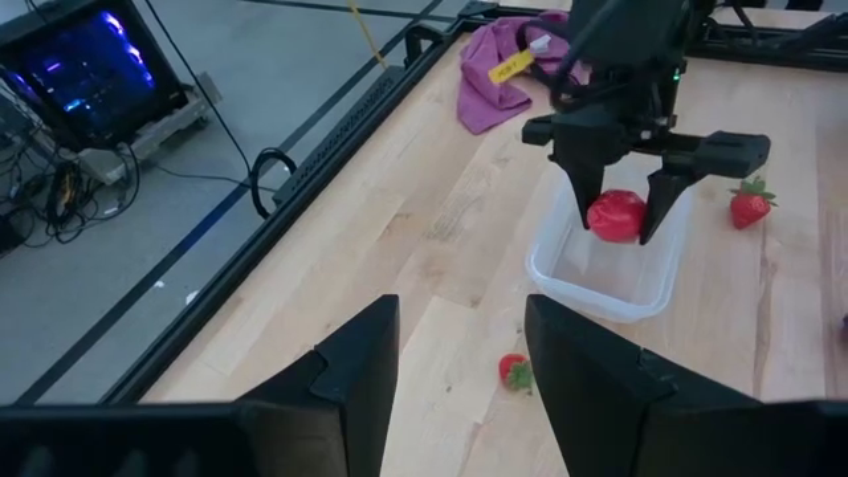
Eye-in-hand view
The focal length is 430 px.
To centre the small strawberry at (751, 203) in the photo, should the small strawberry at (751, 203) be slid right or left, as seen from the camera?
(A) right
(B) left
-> (B) left
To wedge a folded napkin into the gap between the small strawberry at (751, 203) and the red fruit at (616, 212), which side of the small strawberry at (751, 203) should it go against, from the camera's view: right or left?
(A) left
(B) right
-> (A) left
